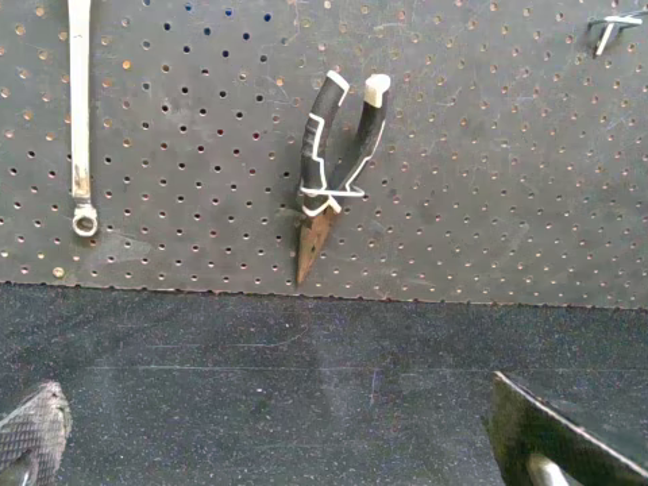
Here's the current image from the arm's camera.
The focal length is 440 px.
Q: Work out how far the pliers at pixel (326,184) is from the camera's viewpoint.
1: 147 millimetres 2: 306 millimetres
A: 2
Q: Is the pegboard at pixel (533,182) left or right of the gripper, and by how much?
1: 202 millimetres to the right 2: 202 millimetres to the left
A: 1
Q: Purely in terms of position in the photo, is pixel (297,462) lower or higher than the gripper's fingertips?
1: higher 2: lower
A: 2
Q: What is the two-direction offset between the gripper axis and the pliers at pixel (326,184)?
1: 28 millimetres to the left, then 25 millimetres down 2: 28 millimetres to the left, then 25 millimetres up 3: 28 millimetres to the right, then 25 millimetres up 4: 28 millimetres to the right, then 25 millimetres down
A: 4
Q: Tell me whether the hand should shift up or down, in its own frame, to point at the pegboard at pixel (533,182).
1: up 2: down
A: 2
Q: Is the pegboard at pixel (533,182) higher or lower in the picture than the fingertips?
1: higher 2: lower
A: 1
